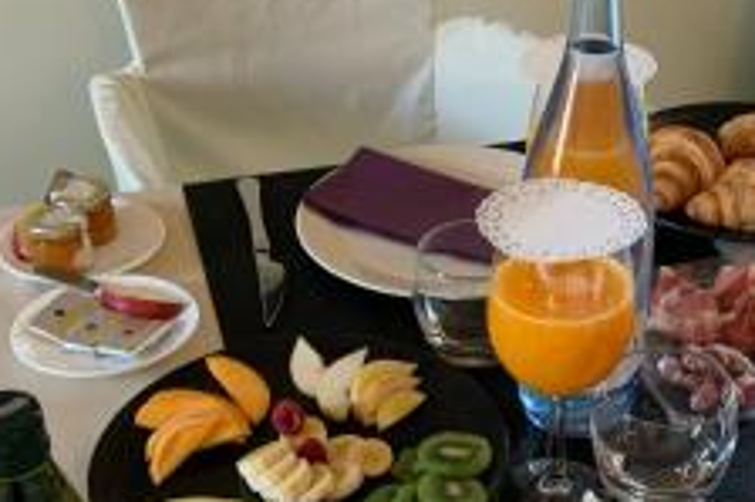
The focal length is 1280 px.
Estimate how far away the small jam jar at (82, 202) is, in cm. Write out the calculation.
Opposite edges: (55, 172), (115, 236)
Physical span across the view ≈ 7.9 cm
Span in pixels = √((115 − 55)² + (236 − 172)²) = 88 px
Distance = focal length × physical span ÷ span in pixels = 1280 × 7.9 ÷ 88 = 114.9 cm
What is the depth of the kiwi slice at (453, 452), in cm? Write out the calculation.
Opposite edges: (413, 451), (493, 457)
Physical span across the view ≈ 5.5 cm
Span in pixels = √((493 − 413)² + (457 − 451)²) = 80 px
Distance = focal length × physical span ÷ span in pixels = 1280 × 5.5 ÷ 80 = 88.0 cm
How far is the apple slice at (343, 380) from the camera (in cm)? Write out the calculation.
Opposite edges: (359, 349), (336, 421)
Physical span across the view ≈ 5.5 cm
Span in pixels = √((359 − 336)² + (421 − 349)²) = 76 px
Distance = focal length × physical span ÷ span in pixels = 1280 × 5.5 ÷ 76 = 92.6 cm
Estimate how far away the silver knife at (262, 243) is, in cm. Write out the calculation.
Opposite edges: (250, 177), (277, 321)
Physical span across the view ≈ 13.0 cm
Span in pixels = √((277 − 250)² + (321 − 177)²) = 147 px
Distance = focal length × physical span ÷ span in pixels = 1280 × 13.0 ÷ 147 = 113.2 cm
